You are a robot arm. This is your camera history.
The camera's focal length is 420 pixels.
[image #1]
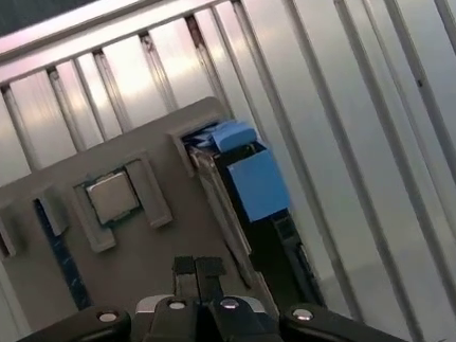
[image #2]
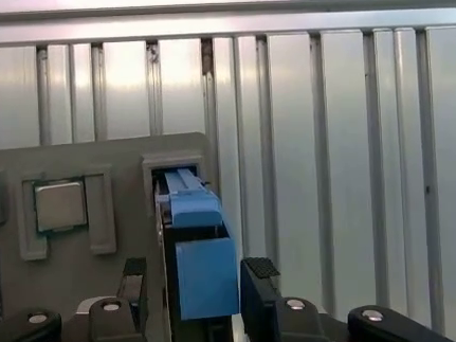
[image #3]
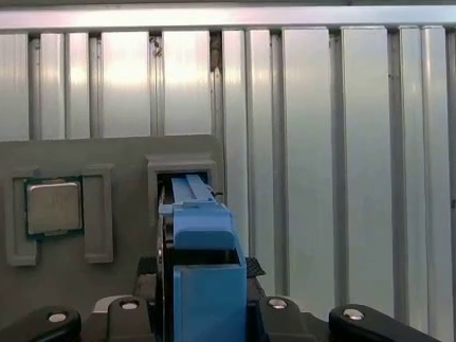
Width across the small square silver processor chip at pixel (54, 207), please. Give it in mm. 32mm.
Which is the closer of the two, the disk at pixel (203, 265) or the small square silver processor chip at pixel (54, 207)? The disk.
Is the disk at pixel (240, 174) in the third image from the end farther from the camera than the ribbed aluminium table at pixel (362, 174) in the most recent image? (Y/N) N.
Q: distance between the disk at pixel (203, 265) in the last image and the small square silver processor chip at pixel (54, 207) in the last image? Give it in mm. 157mm.
